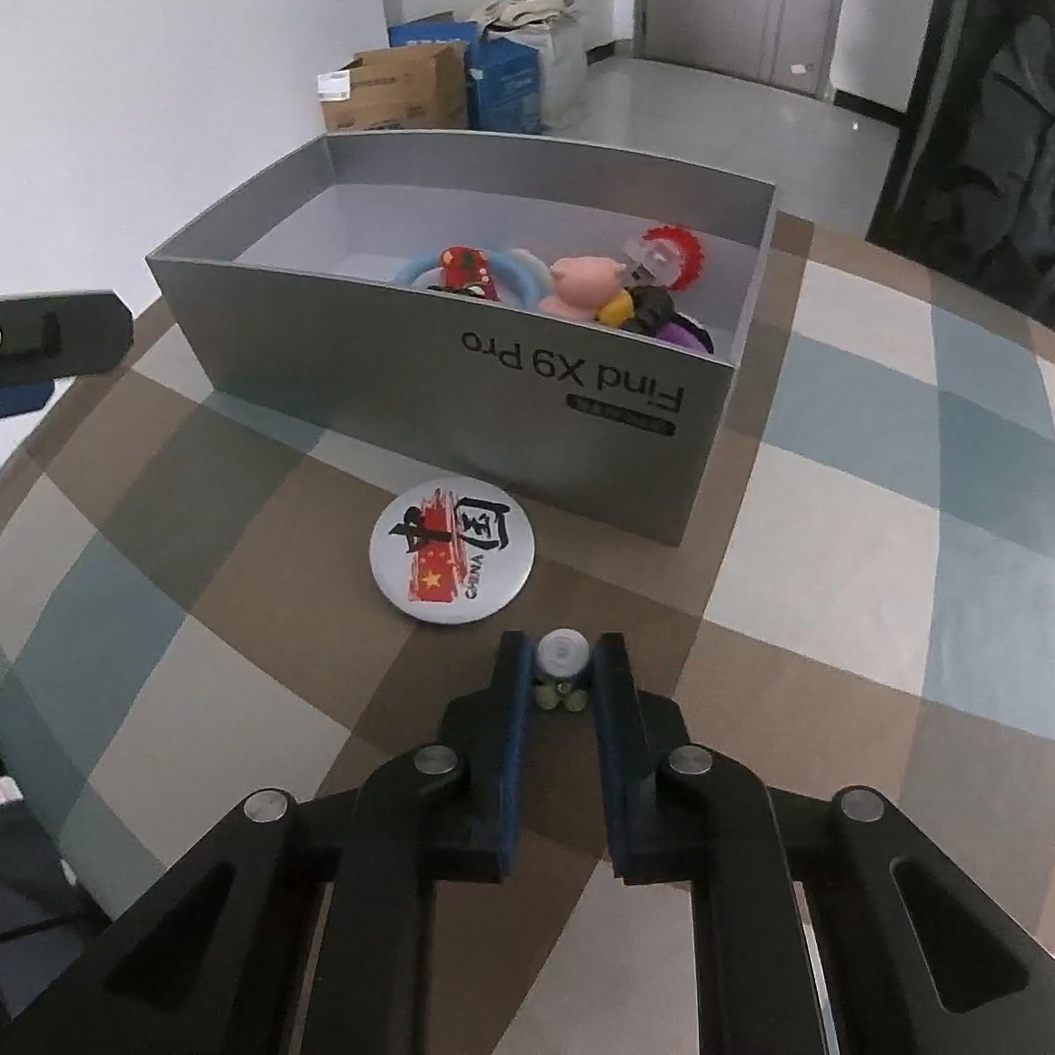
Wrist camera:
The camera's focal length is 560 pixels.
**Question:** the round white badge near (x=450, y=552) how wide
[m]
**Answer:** 0.041

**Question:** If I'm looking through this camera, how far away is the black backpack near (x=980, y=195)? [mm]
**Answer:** 282

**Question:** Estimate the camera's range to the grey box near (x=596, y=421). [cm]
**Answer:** 11.6

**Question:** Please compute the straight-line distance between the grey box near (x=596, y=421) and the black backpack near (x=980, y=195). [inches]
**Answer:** 16.0

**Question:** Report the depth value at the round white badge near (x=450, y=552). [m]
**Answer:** 0.137

